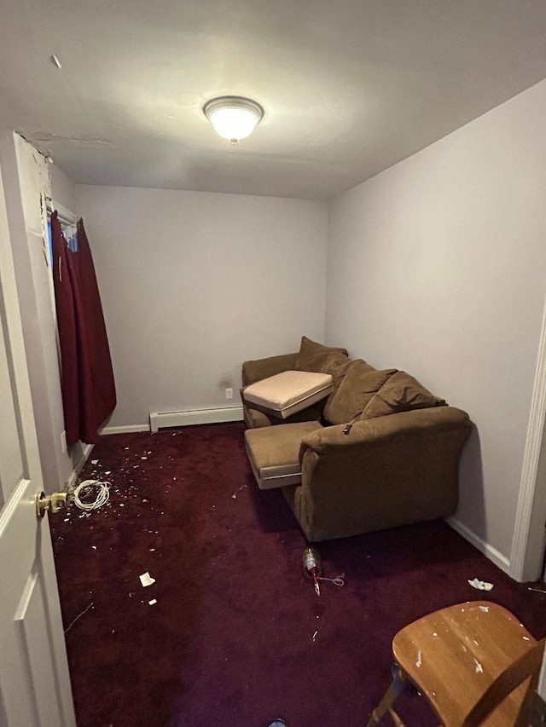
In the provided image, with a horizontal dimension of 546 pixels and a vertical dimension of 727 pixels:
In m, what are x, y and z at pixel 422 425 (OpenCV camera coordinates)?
(0.80, 0.33, 2.09)

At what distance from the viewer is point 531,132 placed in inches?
68.0

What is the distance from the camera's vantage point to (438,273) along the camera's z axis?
92.8 inches

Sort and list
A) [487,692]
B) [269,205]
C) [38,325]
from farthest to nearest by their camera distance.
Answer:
1. [269,205]
2. [38,325]
3. [487,692]

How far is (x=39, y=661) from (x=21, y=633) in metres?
0.17

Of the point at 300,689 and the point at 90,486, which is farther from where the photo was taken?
the point at 90,486

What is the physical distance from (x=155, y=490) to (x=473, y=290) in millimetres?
2446

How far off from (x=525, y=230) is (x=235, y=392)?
9.70 feet

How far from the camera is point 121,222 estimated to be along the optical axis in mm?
3516

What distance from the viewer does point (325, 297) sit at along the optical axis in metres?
4.16

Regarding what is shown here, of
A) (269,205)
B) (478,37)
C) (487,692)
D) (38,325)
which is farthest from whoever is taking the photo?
(269,205)

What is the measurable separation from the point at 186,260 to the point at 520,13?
298 cm

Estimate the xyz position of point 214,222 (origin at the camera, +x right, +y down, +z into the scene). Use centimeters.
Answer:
(-56, -134, 373)

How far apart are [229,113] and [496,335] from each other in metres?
1.69

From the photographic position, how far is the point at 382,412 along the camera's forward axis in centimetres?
225

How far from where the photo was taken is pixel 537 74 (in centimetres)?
159

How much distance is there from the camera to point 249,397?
10.2 ft

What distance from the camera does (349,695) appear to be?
1.42 meters

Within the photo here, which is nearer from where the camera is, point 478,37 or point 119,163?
point 478,37

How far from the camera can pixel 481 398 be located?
6.85 ft

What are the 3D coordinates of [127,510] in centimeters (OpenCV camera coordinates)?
(-97, 98, 259)

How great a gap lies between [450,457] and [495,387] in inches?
18.7

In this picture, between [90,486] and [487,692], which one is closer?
[487,692]
